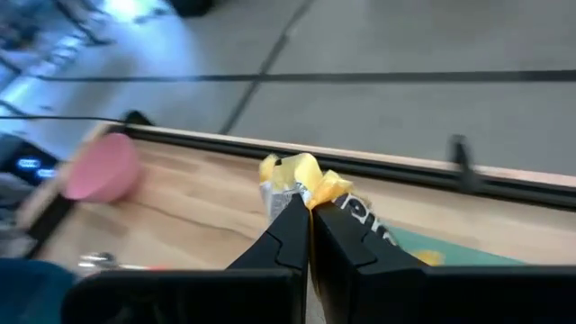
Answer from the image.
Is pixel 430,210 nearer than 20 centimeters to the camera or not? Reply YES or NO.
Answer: NO.
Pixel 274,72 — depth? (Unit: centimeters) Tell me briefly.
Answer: The camera sees pixel 274,72 at a depth of 209.8 centimeters.
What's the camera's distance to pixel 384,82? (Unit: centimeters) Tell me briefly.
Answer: In camera coordinates, pixel 384,82 has a depth of 167.0 centimeters.
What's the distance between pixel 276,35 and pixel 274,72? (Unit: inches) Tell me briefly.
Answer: distance from pixel 276,35 to pixel 274,72 is roughly 18.6 inches
